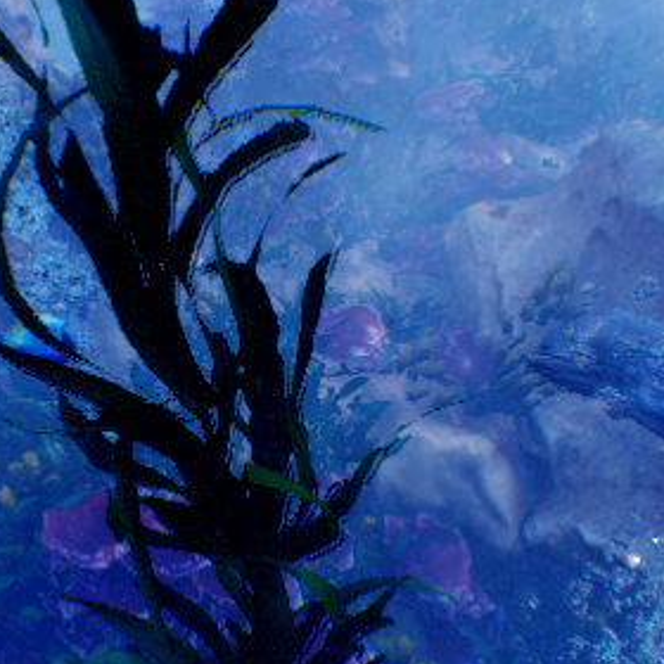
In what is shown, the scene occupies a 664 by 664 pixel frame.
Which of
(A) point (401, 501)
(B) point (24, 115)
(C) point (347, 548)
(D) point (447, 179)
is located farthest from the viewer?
(D) point (447, 179)

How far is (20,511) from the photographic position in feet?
22.1

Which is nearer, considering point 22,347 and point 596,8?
point 22,347

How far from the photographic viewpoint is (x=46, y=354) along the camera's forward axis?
536 cm

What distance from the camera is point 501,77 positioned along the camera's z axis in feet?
42.8

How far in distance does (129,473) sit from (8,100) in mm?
8548

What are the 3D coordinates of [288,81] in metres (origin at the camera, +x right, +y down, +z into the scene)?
(-0.71, -3.62, 11.22)

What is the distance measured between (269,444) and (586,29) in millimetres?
14325

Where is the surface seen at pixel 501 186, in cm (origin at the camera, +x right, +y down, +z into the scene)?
(234, -205, 1126)

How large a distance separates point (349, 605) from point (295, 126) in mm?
6076

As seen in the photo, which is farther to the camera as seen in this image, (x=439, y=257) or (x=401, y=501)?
(x=439, y=257)

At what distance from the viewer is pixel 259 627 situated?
2.46 metres

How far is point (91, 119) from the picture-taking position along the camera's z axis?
926cm

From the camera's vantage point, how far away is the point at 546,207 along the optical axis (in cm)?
970

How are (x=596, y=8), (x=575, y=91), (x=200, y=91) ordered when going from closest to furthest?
(x=200, y=91) < (x=575, y=91) < (x=596, y=8)

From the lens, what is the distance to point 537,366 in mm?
6504

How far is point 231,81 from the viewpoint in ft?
35.8

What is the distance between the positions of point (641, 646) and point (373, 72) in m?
8.72

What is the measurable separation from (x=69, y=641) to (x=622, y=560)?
4814 mm

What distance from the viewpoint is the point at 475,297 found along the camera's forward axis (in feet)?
31.7

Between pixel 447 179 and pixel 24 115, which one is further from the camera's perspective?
pixel 447 179

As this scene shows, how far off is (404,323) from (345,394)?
7.16 feet

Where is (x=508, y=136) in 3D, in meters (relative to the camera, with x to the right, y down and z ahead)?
(2.62, -2.97, 12.17)
